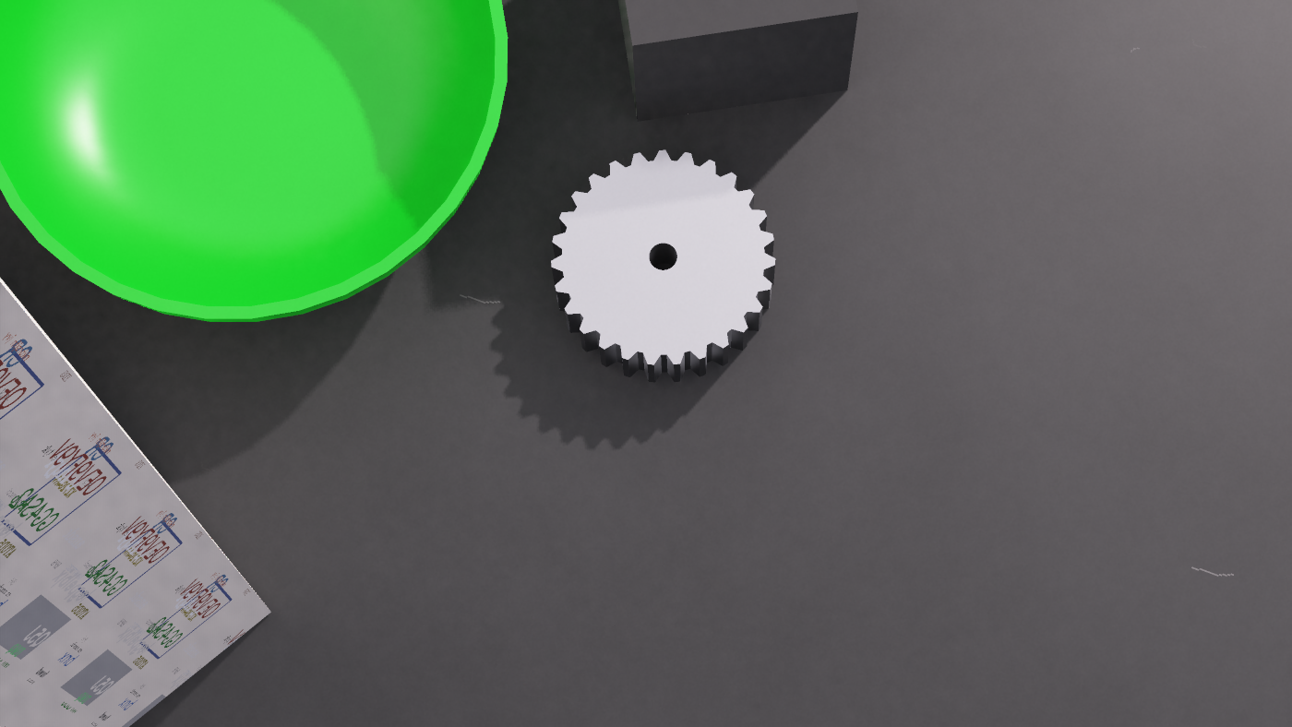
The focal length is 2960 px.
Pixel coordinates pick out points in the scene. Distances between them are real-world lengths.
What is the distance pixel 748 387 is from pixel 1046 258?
80 mm

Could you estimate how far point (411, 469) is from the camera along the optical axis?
712mm

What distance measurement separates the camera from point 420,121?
72.7 centimetres

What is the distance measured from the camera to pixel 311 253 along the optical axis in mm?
718

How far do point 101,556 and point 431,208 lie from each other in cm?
16.2

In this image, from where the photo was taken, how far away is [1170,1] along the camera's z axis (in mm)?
739

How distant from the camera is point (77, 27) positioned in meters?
0.73

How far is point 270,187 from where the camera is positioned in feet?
2.38

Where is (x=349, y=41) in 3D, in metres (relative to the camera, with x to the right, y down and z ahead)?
(-0.074, -0.080, 0.736)

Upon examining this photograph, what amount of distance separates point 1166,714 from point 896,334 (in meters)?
0.11

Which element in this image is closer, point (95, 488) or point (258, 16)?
point (95, 488)

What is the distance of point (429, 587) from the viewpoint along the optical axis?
0.70m

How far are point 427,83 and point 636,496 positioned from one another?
0.12 m

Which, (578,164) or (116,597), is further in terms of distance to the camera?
(578,164)

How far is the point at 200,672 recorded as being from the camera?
700 millimetres

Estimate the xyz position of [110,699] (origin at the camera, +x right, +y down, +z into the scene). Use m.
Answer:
(-0.120, 0.076, 0.665)
